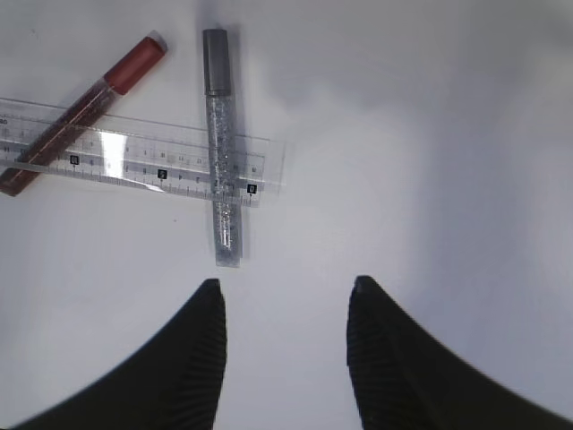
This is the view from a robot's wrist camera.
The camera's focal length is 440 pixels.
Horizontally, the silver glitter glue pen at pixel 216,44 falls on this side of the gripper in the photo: left
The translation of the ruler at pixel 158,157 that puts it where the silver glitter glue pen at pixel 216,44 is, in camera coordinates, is 3.4 centimetres to the right, 5.6 centimetres up and 1.6 centimetres back.
